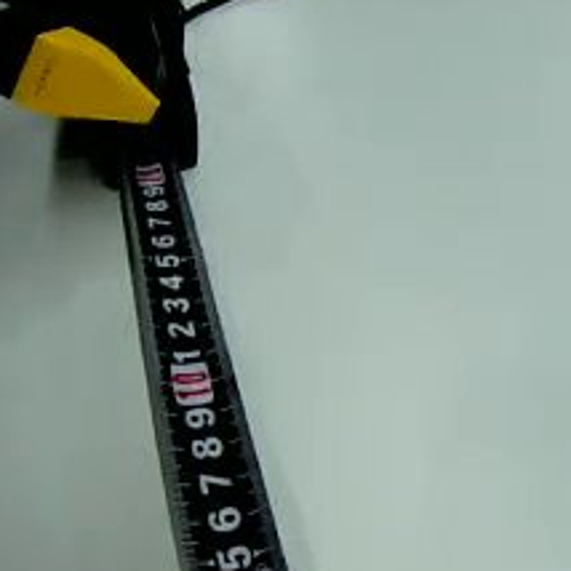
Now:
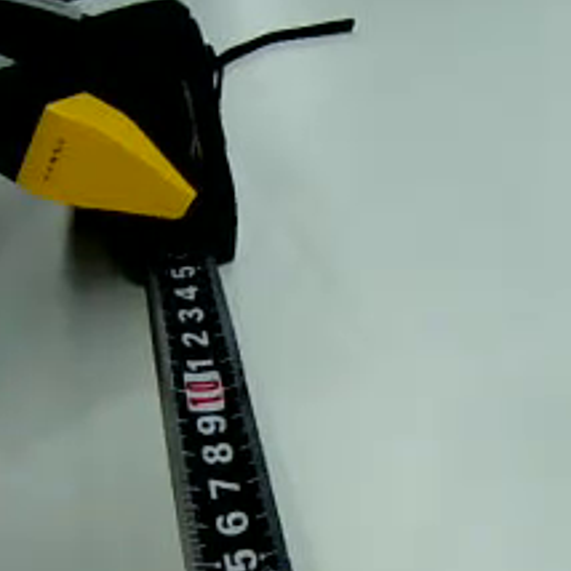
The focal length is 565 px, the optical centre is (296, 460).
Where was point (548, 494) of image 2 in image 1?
[479, 343]
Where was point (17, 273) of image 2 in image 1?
[9, 193]
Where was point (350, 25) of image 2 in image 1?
out of view
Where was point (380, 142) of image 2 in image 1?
[334, 76]
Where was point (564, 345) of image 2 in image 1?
[495, 228]
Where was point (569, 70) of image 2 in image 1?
[520, 18]
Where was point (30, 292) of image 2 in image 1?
[21, 206]
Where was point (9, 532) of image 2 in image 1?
out of view
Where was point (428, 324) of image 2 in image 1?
[370, 211]
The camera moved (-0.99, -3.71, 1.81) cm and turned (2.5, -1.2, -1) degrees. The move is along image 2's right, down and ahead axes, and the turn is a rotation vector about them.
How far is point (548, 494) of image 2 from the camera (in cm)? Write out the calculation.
Match in image 1: (479, 343)
Lens distortion: too large to triangulate
Estimated depth ≈ 14.6 cm
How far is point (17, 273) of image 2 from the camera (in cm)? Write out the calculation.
Match in image 1: (9, 193)
Lens distortion: too large to triangulate
Estimated depth ≈ 19.5 cm
